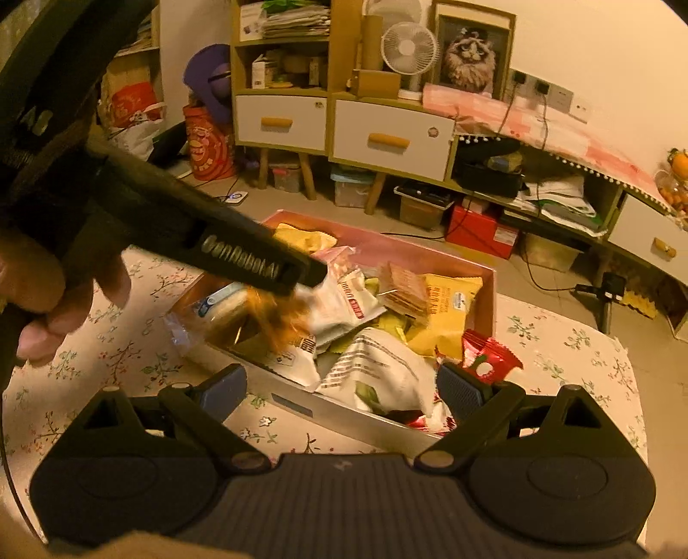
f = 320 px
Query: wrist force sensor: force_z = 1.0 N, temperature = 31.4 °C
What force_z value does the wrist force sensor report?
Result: 1.0 N
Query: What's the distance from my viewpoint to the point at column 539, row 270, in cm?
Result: I'd estimate 91.4 centimetres.
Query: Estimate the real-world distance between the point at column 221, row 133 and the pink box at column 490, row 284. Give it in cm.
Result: About 125.7 centimetres.
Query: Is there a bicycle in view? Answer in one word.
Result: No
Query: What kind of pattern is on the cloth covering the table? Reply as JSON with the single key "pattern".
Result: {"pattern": "floral"}
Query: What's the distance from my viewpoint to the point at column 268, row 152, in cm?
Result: 108.5 centimetres or so.
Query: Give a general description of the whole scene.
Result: A black gripper is positioned over a table where an open box holds a mix of wrapped packets, and part of a person's hand shows at the left. Behind the table, a low cabinet with white drawers stands against the wall, with a fan and a framed animal picture on top. Various containers and other belongings are stored under and around the cabinet.
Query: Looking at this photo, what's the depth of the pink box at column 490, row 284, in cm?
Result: About 28.9 centimetres.
